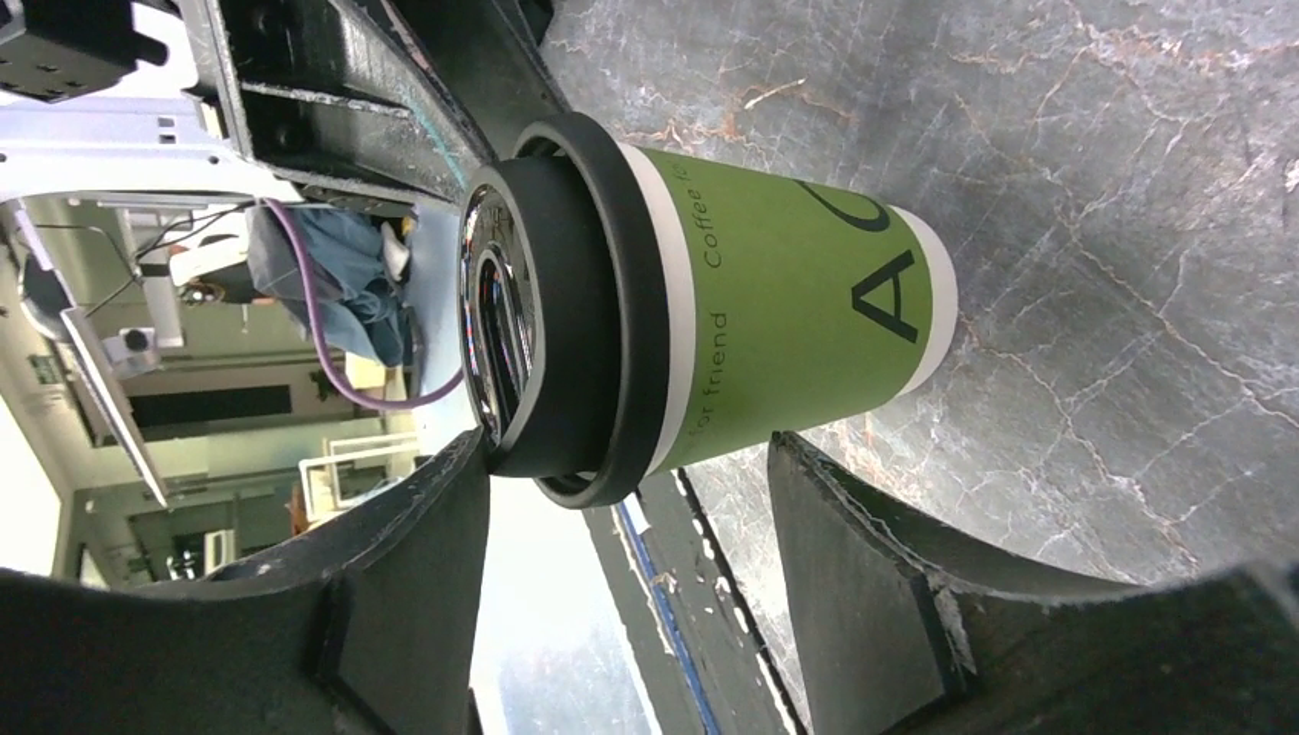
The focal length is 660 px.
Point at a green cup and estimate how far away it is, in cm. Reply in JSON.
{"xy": [710, 302], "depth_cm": 12.8}
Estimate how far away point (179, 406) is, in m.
5.015
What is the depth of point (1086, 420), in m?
0.155
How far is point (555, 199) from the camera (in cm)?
12.4
